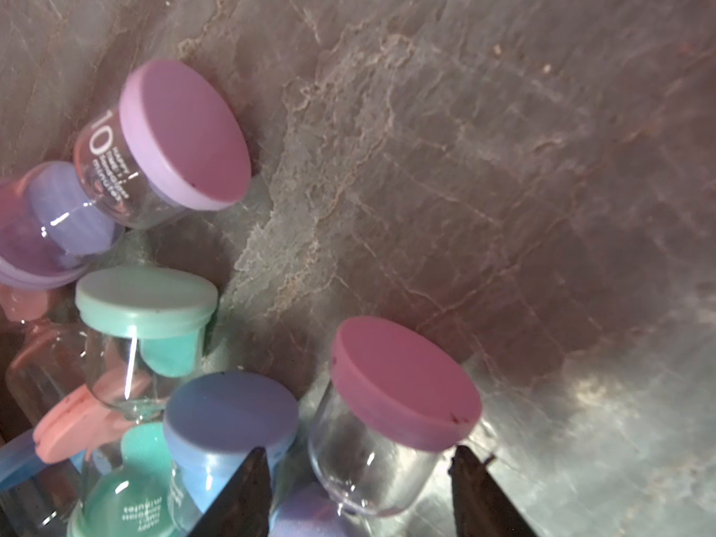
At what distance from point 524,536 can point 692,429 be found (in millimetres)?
69

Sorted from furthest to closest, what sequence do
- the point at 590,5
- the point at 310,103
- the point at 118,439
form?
the point at 118,439 → the point at 310,103 → the point at 590,5

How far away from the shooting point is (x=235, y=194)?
12.0 cm

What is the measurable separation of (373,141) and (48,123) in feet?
0.528

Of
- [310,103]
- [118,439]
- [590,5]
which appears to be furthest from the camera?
[118,439]

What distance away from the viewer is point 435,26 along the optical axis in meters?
0.108

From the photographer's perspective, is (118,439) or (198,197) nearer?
(198,197)

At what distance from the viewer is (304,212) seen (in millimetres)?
130

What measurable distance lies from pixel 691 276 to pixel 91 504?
0.212 metres

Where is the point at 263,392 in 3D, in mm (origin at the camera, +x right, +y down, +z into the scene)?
(-35, 43, 133)

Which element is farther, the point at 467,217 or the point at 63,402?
the point at 63,402

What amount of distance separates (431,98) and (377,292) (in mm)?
61

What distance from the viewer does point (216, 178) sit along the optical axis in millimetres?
112

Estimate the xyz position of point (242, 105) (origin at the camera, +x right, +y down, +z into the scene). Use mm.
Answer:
(-43, -56, 132)

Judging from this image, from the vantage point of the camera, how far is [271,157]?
5.17 inches

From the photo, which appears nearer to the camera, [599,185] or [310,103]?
[599,185]

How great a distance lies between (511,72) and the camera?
0.103 meters

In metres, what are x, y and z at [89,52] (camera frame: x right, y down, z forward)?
(-0.116, -0.087, 0.153)

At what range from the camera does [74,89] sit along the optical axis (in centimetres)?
15.9

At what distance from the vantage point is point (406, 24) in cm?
11.0

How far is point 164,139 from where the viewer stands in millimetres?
98
